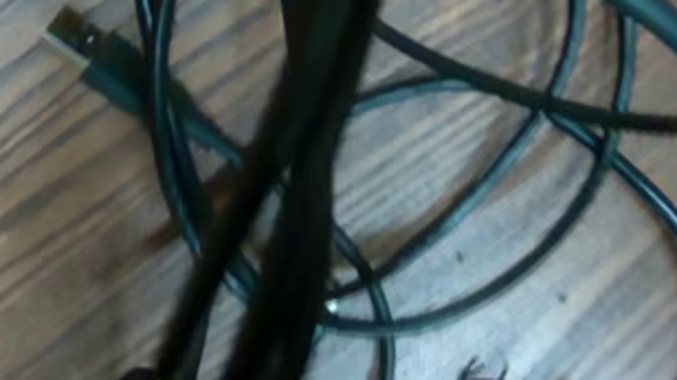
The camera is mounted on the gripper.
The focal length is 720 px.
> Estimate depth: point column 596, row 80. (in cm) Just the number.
20.8
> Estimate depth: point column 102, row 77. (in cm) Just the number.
17.6
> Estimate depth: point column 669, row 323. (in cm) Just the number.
23.5
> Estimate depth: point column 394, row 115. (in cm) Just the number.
19.9
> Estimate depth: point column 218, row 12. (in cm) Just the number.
18.2
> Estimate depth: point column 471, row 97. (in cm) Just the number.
20.2
